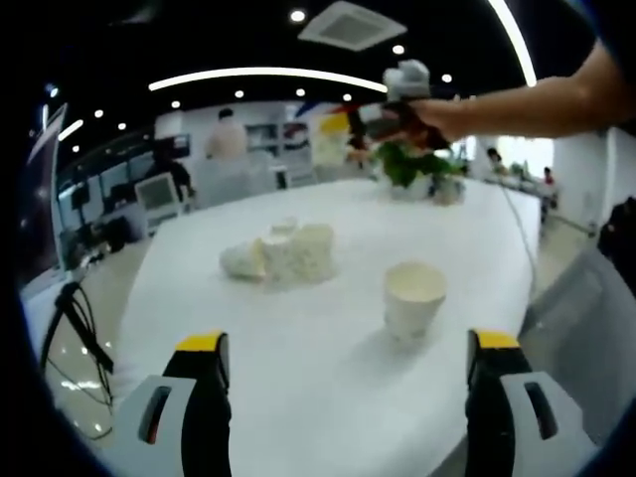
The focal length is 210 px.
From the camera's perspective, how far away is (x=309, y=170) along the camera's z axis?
3118 millimetres

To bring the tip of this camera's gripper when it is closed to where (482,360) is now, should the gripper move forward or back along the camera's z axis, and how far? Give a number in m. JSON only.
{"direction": "back", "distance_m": 0.060}

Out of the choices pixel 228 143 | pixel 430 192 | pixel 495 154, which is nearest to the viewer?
pixel 430 192

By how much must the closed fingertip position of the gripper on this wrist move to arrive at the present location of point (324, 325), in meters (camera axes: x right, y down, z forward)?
(-0.017, 0.060, 0.149)

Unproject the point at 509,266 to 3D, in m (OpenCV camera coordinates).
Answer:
(0.387, 0.051, 0.367)

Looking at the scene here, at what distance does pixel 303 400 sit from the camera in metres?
0.17

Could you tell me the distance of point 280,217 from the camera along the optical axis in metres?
0.71

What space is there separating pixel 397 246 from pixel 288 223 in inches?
9.84

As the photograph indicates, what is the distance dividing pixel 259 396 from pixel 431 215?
28.09 inches

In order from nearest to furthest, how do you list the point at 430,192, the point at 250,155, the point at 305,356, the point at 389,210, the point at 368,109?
the point at 305,356
the point at 368,109
the point at 389,210
the point at 430,192
the point at 250,155

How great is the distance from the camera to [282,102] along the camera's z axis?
4405mm

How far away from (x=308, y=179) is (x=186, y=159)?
1.89 meters

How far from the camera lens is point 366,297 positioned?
32.4 centimetres

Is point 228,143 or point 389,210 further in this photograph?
point 228,143

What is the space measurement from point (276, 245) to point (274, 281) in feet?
0.23

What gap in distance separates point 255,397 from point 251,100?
5643 mm

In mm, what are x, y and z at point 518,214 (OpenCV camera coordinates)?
(856, -144, 738)

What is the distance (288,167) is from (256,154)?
220.1 cm

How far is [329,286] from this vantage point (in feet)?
1.16

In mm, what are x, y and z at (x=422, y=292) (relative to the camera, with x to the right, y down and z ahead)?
(84, 49, 199)

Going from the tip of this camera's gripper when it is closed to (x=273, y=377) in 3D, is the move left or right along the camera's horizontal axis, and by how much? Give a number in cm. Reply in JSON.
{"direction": "left", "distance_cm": 7.1}

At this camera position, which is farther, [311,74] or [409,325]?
[311,74]

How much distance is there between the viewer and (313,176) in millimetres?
3069

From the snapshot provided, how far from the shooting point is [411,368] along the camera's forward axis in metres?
0.20

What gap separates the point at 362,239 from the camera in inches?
20.48

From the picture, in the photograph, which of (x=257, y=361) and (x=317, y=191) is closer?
(x=257, y=361)

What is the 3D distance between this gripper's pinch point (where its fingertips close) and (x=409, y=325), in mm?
115
